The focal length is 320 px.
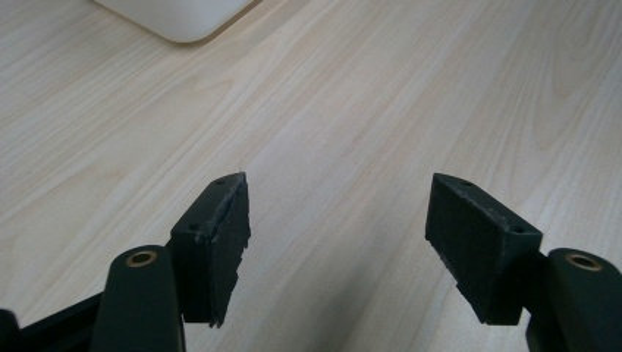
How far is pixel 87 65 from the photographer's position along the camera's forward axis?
205mm

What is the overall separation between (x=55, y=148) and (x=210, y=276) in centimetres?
16.1

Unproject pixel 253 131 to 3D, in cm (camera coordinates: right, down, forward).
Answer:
(-3.2, -2.5, 17.6)

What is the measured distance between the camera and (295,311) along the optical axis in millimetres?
131

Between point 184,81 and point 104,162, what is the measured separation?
0.217ft

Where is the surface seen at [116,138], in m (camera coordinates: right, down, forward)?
(-0.108, -0.021, 0.176)

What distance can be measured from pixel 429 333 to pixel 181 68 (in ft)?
0.655

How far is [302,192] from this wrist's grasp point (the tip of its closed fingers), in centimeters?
4.6

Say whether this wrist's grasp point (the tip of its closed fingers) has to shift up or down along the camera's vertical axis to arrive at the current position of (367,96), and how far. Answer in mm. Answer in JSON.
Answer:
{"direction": "up", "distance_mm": 54}

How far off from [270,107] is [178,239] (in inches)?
4.99

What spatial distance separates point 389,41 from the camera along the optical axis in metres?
0.209

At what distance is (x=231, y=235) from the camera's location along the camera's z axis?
84 mm

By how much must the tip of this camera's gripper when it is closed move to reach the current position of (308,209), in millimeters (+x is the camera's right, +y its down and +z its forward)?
(-11, 8, 40)

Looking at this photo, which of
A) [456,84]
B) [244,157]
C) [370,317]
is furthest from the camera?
[456,84]

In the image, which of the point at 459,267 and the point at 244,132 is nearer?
the point at 459,267

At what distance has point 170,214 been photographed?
0.503 ft

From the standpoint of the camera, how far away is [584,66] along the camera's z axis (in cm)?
19.5

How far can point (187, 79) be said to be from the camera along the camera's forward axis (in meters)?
0.197

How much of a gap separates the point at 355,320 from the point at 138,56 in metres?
0.206

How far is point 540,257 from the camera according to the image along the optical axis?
0.067m

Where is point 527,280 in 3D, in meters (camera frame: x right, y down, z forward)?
(0.047, 0.023, 0.068)

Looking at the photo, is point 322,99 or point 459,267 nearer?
point 459,267

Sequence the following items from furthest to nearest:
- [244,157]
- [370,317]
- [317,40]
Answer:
[317,40] → [244,157] → [370,317]

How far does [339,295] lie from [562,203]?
0.116 meters

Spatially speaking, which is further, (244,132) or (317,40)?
(317,40)

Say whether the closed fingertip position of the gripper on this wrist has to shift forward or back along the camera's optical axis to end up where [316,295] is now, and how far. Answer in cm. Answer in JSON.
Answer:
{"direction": "forward", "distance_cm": 2.1}

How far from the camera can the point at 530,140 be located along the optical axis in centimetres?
16.9
